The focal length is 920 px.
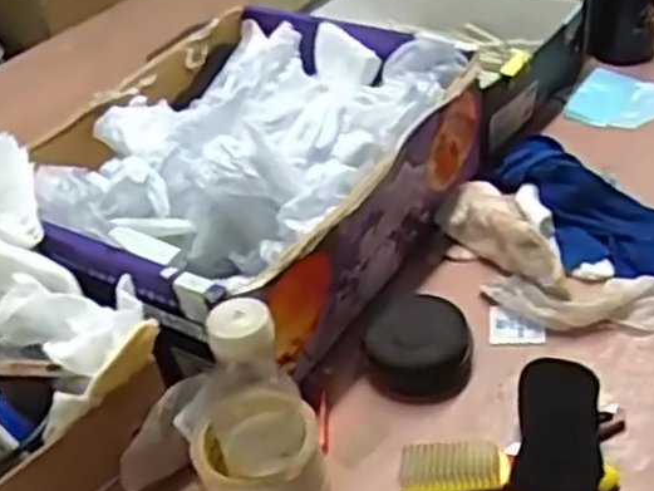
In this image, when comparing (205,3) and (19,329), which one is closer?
(19,329)

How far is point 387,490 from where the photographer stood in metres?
0.677

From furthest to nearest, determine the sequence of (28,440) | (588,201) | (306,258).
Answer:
1. (588,201)
2. (306,258)
3. (28,440)

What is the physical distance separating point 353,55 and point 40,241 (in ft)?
1.217

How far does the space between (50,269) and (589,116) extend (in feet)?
2.154

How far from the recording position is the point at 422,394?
2.439ft

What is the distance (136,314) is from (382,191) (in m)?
0.245

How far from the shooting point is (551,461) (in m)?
0.660

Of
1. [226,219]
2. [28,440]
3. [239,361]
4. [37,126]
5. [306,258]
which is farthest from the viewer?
[37,126]

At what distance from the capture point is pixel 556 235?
0.866m

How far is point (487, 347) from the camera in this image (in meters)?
0.782

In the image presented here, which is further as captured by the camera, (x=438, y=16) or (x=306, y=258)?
(x=438, y=16)

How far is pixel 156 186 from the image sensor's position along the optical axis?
2.540 feet

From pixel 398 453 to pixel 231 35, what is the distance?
21.26 inches

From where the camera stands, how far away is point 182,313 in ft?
2.262

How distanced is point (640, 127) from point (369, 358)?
481 millimetres

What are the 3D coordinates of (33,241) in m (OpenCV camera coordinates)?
(-0.226, -0.003, 0.721)

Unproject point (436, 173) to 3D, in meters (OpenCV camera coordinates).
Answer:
(0.105, -0.069, 0.879)

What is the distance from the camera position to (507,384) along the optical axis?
29.51 inches

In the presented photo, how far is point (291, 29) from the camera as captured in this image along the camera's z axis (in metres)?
0.929

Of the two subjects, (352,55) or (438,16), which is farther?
(438,16)

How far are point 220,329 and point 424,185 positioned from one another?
345 mm

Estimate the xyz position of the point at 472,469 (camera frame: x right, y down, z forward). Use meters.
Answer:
(0.107, 0.164, 0.665)
